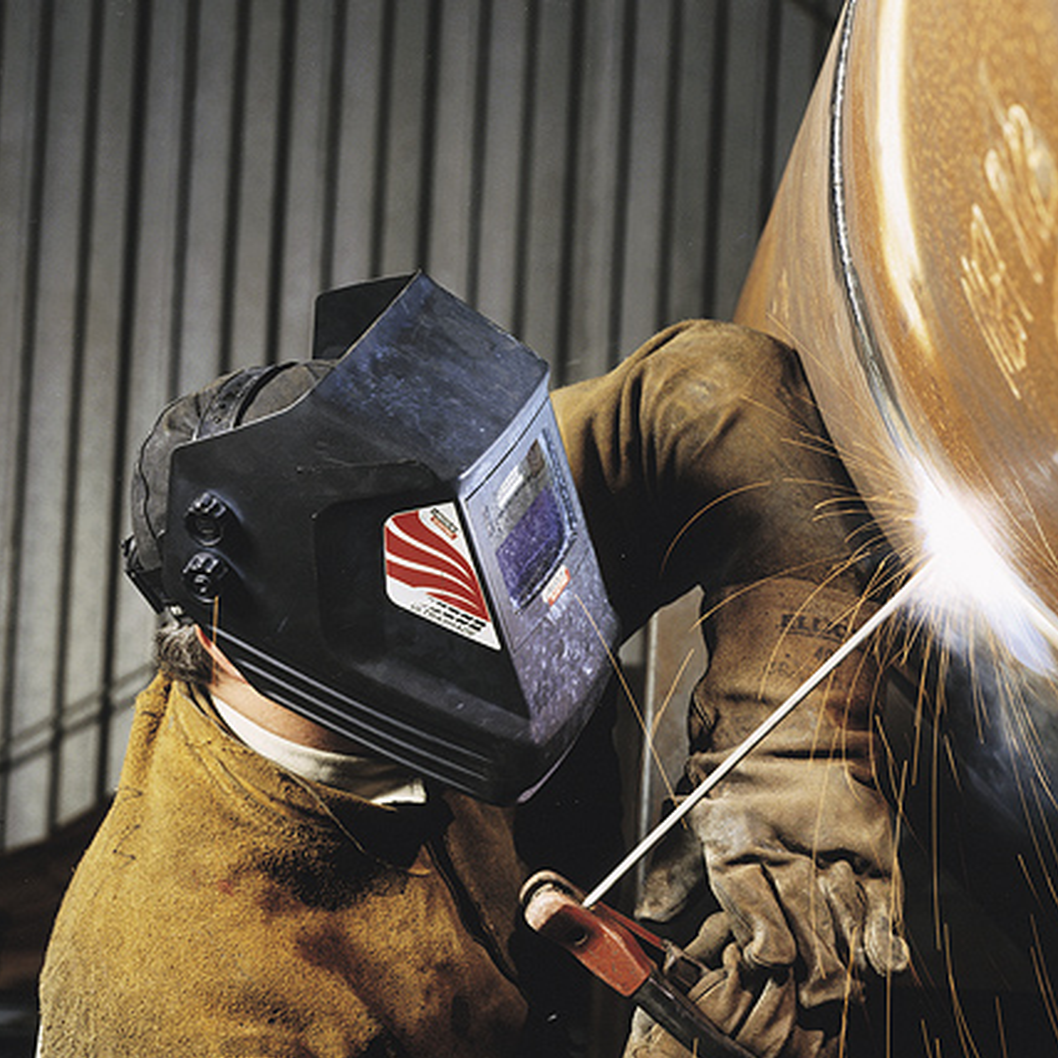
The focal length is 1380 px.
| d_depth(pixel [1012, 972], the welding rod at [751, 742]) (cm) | 25 |
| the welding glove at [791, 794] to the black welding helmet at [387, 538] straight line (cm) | 31 |
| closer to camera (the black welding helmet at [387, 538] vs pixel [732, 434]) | black welding helmet at [387, 538] |
